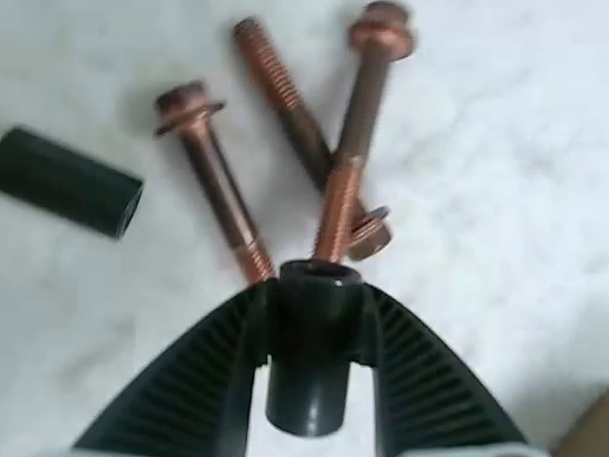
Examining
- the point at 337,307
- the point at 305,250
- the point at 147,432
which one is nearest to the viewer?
the point at 147,432

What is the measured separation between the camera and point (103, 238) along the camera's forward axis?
0.156 meters

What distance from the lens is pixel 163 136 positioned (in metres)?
0.160

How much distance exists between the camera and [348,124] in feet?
0.526

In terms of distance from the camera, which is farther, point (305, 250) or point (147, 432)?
point (305, 250)

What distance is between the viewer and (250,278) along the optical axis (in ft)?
0.535

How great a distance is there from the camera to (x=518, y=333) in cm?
18.3

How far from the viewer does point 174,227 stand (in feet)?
0.522

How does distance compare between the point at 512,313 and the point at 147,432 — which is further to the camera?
the point at 512,313

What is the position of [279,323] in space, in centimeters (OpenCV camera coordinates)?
(-0.6, 2.3, 12.7)

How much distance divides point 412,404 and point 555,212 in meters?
0.117

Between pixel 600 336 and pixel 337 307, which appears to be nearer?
pixel 337 307

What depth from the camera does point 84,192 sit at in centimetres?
14.4

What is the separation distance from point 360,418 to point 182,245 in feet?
0.279

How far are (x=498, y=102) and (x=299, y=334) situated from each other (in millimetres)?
106

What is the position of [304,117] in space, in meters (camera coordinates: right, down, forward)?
(0.000, -0.033, 0.161)

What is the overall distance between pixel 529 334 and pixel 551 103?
8.0 cm

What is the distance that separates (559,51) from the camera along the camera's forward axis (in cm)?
17.7

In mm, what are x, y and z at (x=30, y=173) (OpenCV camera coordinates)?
(-70, -14, 141)

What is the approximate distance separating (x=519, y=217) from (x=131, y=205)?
12.4 centimetres

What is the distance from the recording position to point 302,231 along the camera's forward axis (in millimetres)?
168

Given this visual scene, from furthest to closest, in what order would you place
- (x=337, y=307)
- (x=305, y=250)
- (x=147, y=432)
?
(x=305, y=250) > (x=337, y=307) > (x=147, y=432)

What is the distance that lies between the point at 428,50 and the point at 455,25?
1.2cm
